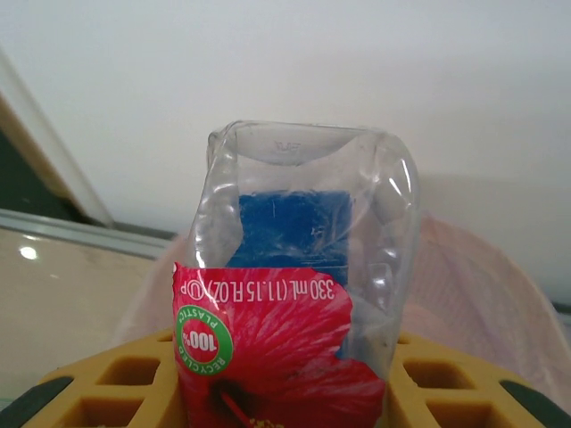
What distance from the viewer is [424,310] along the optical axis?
29.8 centimetres

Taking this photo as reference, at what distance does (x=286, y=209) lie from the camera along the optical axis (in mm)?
74

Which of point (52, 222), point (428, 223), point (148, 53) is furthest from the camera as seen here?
point (52, 222)

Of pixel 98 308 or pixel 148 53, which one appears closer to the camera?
pixel 148 53

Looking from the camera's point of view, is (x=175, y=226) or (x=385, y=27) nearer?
(x=385, y=27)

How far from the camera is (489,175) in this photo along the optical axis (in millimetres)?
428

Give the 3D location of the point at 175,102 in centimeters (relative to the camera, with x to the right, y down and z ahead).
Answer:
(-15.0, -15.2, 48.5)

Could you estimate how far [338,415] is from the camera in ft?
0.204

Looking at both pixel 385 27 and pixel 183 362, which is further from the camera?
pixel 385 27

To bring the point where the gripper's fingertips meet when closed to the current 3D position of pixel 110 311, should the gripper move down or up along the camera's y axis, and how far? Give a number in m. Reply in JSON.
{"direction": "down", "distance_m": 0.126}

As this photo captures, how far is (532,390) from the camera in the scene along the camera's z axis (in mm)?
61

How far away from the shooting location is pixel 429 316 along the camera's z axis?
0.982 feet

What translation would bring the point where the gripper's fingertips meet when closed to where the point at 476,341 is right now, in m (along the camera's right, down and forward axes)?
(0.142, 0.062, 0.163)

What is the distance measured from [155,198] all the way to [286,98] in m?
0.361

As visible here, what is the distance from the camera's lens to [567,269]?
501 mm

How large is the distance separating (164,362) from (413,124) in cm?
40.3

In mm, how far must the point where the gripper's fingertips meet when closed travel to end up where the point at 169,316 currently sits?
172

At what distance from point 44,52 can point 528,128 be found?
24.52 inches

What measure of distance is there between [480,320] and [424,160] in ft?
0.808

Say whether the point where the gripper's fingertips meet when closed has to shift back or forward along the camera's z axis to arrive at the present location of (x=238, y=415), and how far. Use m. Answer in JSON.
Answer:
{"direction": "back", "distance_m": 0.032}

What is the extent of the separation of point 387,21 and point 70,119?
51.3 cm

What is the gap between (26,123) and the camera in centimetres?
60.7

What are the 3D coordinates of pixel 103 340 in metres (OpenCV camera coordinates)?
(-0.273, 0.194, 0.527)

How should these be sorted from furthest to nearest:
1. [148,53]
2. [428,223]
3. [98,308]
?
[98,308]
[148,53]
[428,223]

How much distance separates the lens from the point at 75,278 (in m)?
0.607

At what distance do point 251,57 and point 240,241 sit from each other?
38.4cm

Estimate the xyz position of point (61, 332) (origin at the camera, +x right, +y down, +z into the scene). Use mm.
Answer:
(-345, 187, 541)
